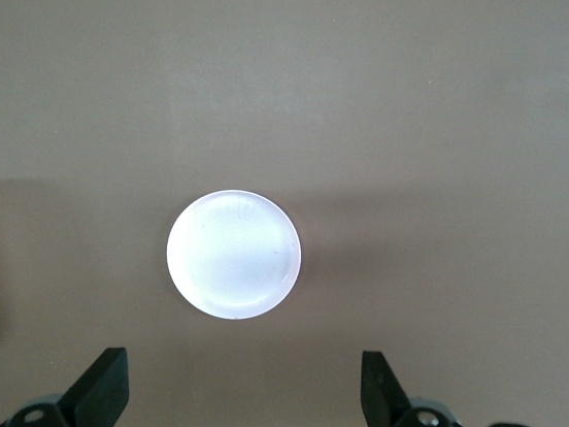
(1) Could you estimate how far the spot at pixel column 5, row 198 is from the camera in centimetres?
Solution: about 54.8 centimeters
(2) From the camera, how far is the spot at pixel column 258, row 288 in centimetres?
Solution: about 57.6 centimeters
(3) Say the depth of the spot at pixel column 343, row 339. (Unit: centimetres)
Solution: about 59.6 centimeters
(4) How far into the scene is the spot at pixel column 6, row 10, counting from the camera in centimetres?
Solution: about 50.7 centimeters
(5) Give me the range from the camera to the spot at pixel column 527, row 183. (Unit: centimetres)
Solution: about 56.2 centimeters
